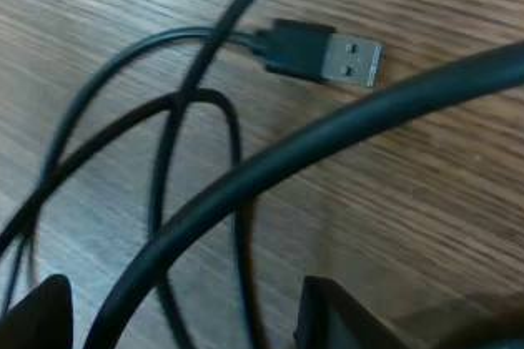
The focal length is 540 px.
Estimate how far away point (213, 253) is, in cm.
16.1
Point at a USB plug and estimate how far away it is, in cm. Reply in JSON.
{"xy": [308, 54], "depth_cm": 14.3}
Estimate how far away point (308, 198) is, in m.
0.147
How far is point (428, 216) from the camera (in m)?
0.131
